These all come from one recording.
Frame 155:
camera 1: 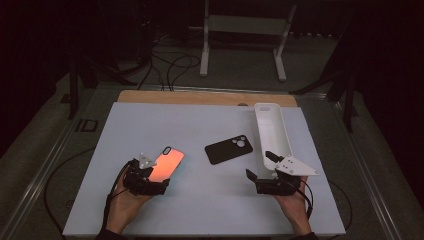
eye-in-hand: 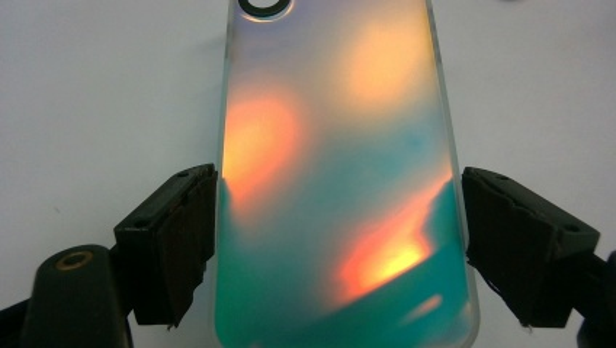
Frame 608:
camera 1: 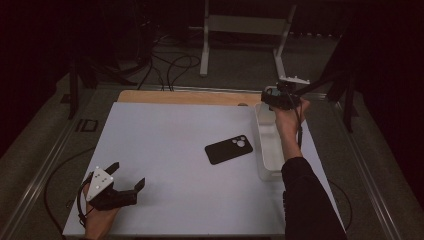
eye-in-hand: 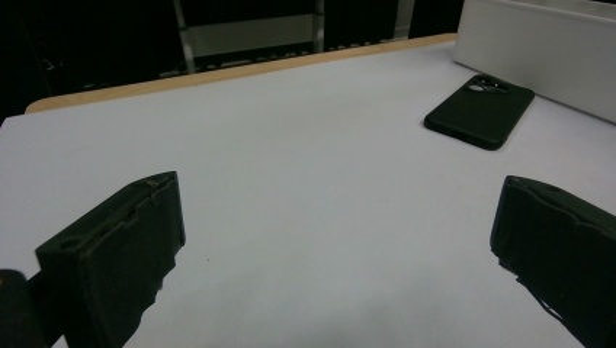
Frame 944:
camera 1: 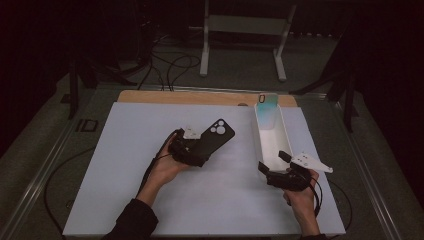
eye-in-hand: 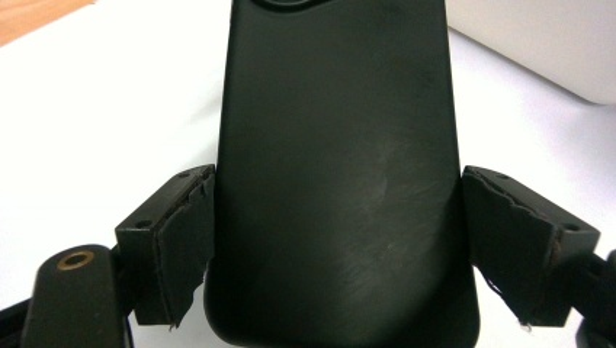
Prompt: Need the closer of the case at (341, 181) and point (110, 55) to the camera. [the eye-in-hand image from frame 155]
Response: The case at (341, 181), it seems.

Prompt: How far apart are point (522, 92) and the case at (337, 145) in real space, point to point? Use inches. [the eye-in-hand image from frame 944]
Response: I get 7.8 in.

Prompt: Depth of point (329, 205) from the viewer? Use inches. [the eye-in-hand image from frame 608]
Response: Point (329, 205) sits about 9.2 in away.

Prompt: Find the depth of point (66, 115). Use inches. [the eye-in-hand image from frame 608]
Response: About 13.1 in from the camera.

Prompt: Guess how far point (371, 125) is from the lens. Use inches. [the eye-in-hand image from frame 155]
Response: 3.4 in.

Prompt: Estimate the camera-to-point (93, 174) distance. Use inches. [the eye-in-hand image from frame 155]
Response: Its depth is about 5.6 in.

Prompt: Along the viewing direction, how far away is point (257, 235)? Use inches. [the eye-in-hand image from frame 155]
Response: Approximately 3.3 in.

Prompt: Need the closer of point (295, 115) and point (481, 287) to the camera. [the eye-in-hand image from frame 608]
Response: It looks like point (481, 287) is nearer.

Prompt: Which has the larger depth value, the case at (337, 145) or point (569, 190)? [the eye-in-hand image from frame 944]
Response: Point (569, 190), I'd say.

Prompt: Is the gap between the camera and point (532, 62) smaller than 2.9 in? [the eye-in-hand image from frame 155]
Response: no

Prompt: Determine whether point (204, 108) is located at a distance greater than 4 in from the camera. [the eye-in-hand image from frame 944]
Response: yes

